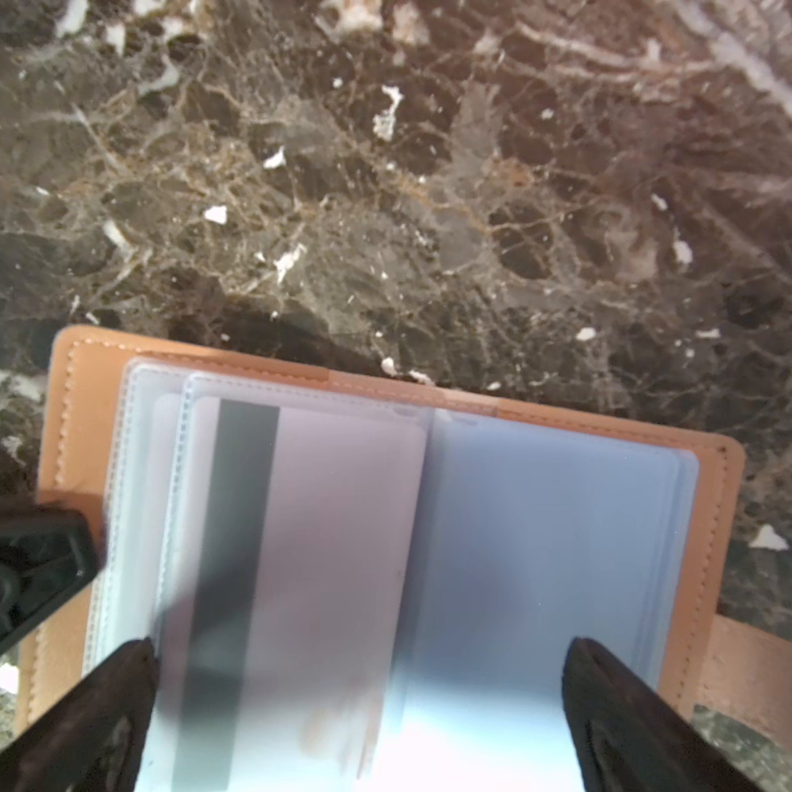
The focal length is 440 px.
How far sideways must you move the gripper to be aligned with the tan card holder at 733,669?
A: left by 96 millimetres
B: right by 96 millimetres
B
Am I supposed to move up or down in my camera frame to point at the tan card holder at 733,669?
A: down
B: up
A
